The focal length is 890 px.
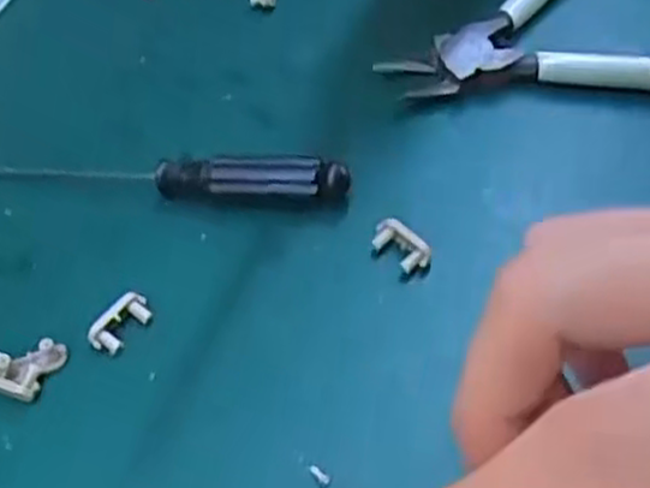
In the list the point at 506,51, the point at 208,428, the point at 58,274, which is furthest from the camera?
the point at 506,51

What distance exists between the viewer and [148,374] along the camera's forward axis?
0.253 m

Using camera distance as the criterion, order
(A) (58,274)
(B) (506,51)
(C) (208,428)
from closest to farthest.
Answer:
(C) (208,428) → (A) (58,274) → (B) (506,51)

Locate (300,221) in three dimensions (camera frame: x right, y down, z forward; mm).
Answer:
(-7, -7, 277)

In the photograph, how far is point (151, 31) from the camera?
336mm

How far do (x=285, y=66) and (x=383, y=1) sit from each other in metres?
0.047

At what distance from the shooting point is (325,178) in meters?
0.273

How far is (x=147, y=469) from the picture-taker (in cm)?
23.4

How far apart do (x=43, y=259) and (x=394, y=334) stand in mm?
111

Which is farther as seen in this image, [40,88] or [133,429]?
[40,88]

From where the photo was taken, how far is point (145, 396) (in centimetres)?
24.8

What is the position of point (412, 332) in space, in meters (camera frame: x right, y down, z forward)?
(0.025, 0.025, 0.251)

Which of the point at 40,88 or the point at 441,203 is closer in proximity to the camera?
the point at 441,203

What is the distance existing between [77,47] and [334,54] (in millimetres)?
97

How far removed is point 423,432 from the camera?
23.0cm

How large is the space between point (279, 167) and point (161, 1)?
4.38 inches

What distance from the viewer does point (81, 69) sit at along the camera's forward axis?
0.326m

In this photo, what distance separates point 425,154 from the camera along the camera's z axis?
0.289 metres

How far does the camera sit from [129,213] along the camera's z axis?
282 millimetres

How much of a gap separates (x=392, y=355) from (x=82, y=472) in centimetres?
8.9

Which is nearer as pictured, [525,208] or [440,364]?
[440,364]

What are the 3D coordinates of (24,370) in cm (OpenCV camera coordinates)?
(-8.4, 3.5, 24.9)

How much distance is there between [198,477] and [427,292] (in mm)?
82
